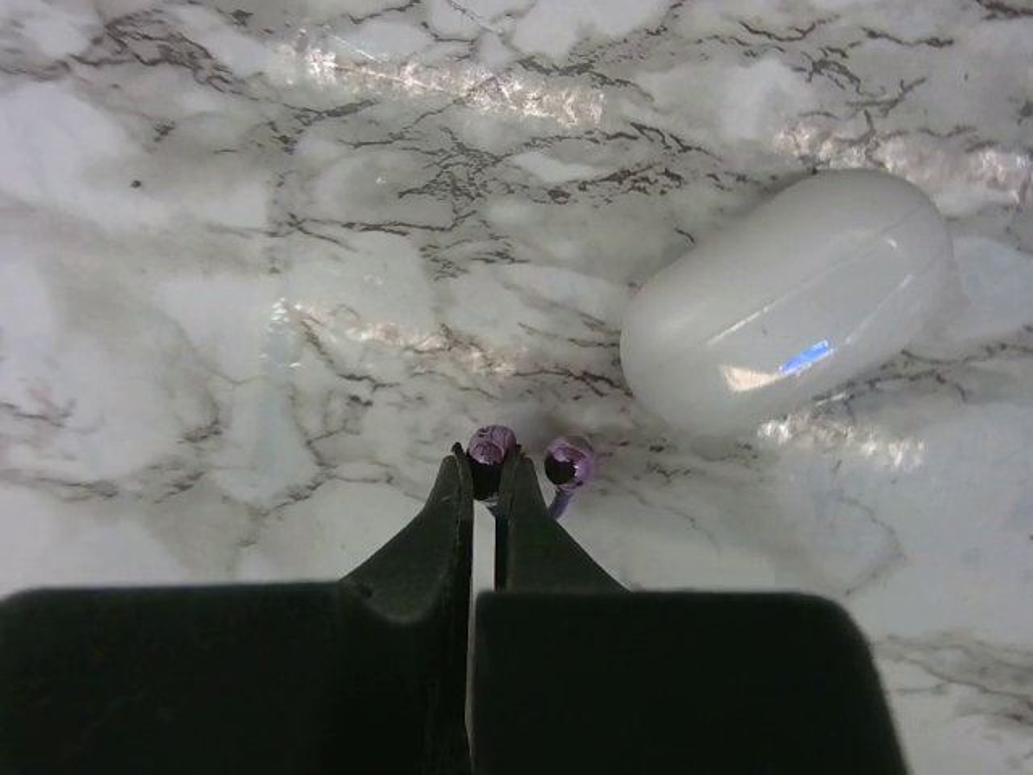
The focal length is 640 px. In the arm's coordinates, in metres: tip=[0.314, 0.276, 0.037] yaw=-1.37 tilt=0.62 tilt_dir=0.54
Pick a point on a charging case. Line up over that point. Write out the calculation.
Charging case: pixel (819, 286)
Spot straight below the gripper: (515, 443)
Offset right in the picture ≈ 0.065 m
Offset up in the picture ≈ 0.046 m
Picture right, in the arm's axes = (cos(yaw), sin(yaw)) = (cos(-1.37), sin(-1.37)) = (0.199, -0.980)
Picture up, in the arm's axes = (-sin(yaw), cos(yaw)) = (0.980, 0.199)
Move = offset right × picture right + offset up × picture up = 0.065 × (0.199, -0.980) + 0.046 × (0.980, 0.199) = (0.058, -0.055) m
New position = tip + move = (0.314, 0.276) + (0.058, -0.055) = (0.372, 0.221) m
Distance to move = √(0.058² + (-0.055)²) = 0.080 m
Lined up before moving (within 0.02 m)? 0.080 ≥ 0.02, so no
